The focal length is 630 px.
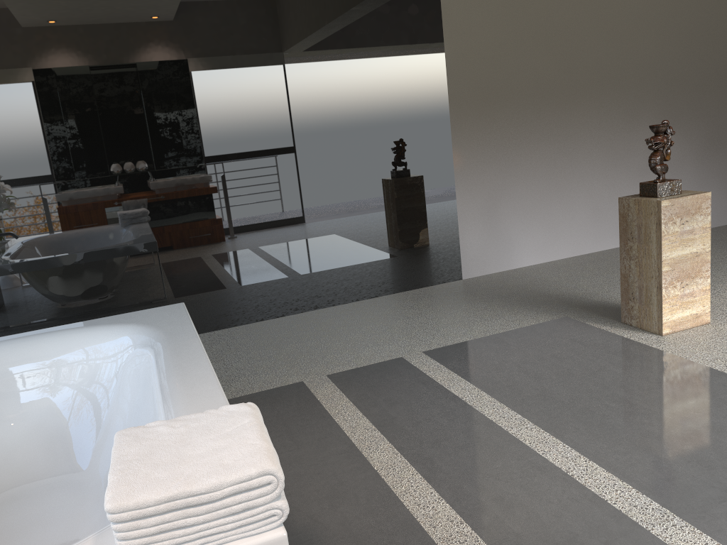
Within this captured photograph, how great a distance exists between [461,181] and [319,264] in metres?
1.24

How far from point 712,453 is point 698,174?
4047 mm

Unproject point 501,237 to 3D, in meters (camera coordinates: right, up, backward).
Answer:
(1.07, 0.22, -4.87)

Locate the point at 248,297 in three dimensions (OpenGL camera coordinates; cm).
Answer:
(-77, -21, -423)

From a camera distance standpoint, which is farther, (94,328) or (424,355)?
(424,355)

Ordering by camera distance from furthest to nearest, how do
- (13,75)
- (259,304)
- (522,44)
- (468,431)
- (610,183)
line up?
(610,183) > (522,44) > (259,304) > (13,75) > (468,431)

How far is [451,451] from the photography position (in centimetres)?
232

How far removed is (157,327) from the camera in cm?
255

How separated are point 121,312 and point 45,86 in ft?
4.58

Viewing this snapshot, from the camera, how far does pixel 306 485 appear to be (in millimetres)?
2205

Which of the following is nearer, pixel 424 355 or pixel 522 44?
pixel 424 355

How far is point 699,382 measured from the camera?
265 centimetres

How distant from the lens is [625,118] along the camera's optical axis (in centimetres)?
511

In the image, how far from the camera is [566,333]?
3.40 metres

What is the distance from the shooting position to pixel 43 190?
12.1 feet

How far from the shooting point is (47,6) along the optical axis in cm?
355

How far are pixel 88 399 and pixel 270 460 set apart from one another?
173 centimetres

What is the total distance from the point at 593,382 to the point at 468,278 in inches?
82.7

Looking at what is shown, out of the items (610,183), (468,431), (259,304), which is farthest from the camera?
(610,183)

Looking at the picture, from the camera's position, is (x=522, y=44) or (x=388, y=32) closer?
(x=388, y=32)

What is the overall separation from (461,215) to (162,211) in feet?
6.99

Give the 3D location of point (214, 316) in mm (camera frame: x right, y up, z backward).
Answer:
(-985, -336, -4169)

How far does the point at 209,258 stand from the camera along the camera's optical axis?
4.10m
